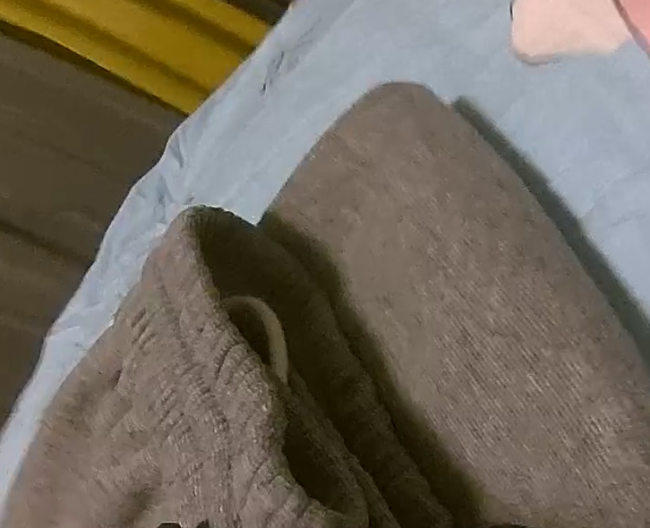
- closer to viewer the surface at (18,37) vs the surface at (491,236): the surface at (491,236)
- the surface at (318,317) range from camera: 181 mm
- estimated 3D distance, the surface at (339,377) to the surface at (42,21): 1108 mm
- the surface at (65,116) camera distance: 1160 mm
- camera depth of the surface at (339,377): 166 mm
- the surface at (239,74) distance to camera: 500 mm
